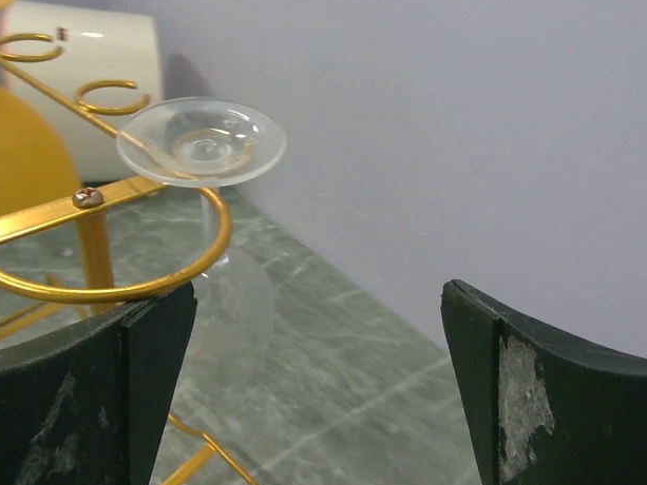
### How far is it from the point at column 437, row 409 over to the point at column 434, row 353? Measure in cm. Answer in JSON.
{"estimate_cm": 7.7}

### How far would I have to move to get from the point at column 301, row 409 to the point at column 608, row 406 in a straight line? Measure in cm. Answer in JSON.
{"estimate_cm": 42.7}

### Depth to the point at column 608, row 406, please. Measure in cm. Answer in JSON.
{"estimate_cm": 5.8}

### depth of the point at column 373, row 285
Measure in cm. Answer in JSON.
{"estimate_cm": 58.6}

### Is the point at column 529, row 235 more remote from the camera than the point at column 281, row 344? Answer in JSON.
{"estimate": false}

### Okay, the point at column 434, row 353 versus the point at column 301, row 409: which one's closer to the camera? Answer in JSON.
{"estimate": "point at column 301, row 409"}

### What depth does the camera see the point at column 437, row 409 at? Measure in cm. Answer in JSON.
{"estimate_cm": 47.4}

